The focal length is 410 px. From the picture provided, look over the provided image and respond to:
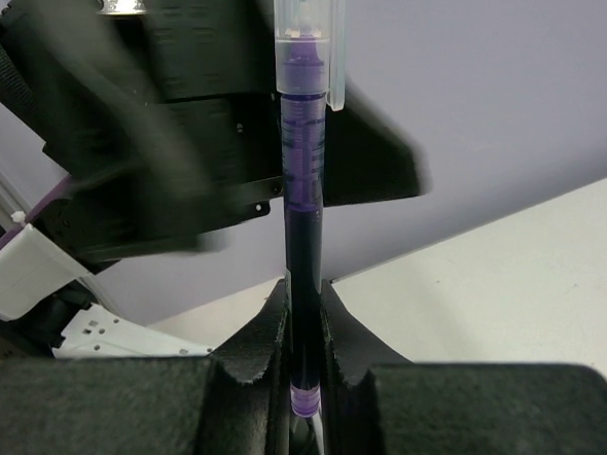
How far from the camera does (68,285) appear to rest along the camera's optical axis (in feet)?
1.462

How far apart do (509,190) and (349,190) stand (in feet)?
2.307

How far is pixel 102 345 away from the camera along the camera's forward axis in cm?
41.5

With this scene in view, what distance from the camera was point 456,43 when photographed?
564mm

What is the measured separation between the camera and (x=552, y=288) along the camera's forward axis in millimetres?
556

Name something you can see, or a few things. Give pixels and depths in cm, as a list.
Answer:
- single dark pen [304,183]: 9.5 cm

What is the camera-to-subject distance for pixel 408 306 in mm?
607

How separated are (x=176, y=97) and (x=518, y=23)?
0.600 m

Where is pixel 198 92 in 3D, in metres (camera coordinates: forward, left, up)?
(0.146, 0.038, 0.049)

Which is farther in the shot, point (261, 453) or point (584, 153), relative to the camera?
point (584, 153)

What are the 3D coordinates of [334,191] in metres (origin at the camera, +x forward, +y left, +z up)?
(0.131, -0.010, 0.011)

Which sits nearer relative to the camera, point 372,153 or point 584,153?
point 372,153

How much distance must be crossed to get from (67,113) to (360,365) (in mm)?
121

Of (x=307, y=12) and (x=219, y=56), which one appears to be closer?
(x=307, y=12)

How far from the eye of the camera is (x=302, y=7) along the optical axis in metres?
0.077

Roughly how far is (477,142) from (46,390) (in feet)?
2.339

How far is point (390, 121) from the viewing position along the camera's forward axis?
605mm

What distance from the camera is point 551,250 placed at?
610 millimetres
